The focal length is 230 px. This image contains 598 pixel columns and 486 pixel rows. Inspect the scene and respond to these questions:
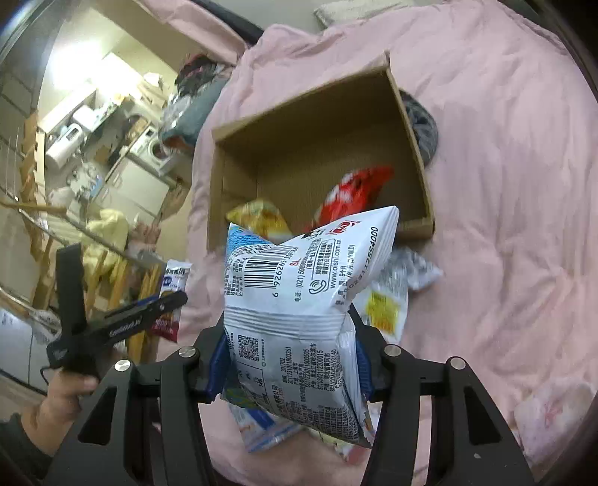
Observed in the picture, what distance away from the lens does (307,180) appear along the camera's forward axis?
0.345m

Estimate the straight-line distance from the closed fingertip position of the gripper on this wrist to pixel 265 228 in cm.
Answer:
20.9

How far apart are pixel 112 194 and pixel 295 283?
2725 mm

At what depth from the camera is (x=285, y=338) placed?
0.251ft

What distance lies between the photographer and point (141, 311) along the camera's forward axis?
17.2cm

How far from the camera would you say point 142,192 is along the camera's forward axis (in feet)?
7.367

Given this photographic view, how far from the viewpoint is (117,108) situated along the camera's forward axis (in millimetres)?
1971

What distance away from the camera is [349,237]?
0.284ft

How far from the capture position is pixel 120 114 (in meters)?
2.081

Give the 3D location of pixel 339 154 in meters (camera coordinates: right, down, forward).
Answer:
(0.074, -0.140, 0.316)

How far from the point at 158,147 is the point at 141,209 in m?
0.849

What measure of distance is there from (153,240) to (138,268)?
2.509 feet

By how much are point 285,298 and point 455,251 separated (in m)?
0.218

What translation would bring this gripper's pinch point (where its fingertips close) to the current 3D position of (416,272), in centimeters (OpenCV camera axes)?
(11.5, -1.5, 5.8)

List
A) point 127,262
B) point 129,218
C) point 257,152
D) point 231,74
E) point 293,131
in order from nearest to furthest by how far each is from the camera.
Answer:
point 293,131, point 257,152, point 231,74, point 127,262, point 129,218

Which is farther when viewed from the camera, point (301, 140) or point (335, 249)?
point (301, 140)

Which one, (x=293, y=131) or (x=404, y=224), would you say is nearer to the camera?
(x=404, y=224)

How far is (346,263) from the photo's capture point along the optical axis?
7.8 cm

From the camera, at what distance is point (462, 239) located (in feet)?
0.658

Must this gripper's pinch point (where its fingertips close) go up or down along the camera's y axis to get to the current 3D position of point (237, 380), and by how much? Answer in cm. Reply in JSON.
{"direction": "down", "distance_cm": 2.2}

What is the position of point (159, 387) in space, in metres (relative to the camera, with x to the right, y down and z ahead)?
(-0.045, 0.048, 0.060)

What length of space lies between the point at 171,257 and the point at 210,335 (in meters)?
1.894

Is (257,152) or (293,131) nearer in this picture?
(293,131)

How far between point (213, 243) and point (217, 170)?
0.377ft

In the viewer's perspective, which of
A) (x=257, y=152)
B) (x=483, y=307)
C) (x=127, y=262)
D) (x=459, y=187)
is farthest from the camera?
(x=127, y=262)

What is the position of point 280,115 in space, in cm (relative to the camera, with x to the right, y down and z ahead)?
(-1.2, -18.1, 27.6)

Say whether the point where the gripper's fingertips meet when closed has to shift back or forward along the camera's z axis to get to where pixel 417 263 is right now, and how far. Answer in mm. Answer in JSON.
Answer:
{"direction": "forward", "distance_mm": 61}
